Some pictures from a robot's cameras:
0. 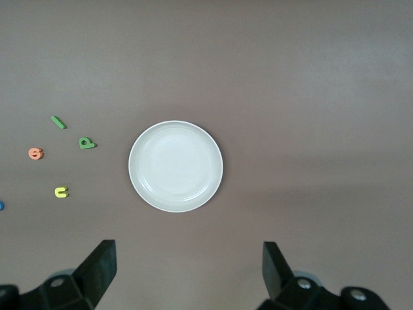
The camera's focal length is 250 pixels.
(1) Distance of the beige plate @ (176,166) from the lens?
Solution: 545 millimeters.
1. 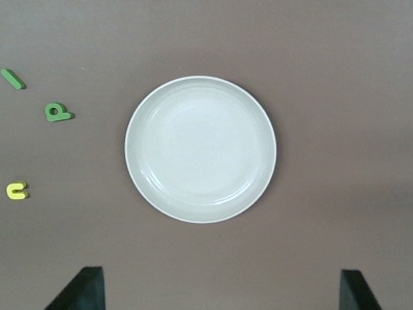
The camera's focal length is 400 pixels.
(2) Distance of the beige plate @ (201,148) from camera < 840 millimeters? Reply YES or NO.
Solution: YES.
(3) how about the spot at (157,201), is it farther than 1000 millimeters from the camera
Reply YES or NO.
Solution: NO.
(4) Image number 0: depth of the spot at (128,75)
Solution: 513 millimeters.
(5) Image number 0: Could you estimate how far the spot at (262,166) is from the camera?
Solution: 548 millimeters.
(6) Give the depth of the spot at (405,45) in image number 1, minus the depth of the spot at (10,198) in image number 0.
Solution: -74 millimeters.
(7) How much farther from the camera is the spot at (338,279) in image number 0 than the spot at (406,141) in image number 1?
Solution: 80 millimeters.
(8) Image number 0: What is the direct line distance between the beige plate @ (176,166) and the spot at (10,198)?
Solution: 390 millimeters.
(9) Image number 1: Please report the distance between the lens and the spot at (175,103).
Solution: 537 millimeters.
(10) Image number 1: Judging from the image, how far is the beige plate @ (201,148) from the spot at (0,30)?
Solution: 305 millimeters.
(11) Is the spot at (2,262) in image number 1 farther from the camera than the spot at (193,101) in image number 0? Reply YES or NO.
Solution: YES.
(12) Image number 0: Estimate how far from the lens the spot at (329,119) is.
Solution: 530 millimeters.
